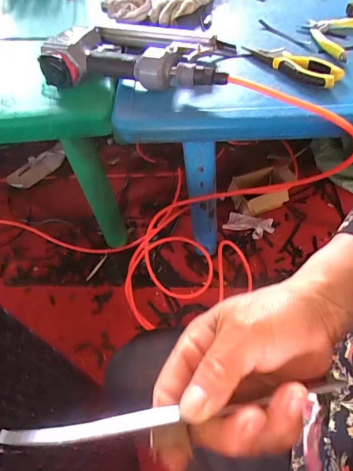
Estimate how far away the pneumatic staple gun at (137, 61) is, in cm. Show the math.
Opposite edges: (40, 51), (236, 54)
Real span across the line of sight ≈ 31.0 cm
Span in pixels = √((236 - 40)² + (54 - 51)²) = 196 px
Focal length ≈ 360 px
Depth = focal length × real span / span in pixels = 360 × 31.0 / 196 = 56.9 cm
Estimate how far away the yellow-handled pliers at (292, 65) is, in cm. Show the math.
Opposite edges: (241, 47), (340, 80)
Real span across the line of sight ≈ 16.1 cm
Span in pixels = √((340 - 241)² + (80 - 47)²) = 104 px
Depth = focal length × real span / span in pixels = 360 × 16.1 / 104 = 55.7 cm
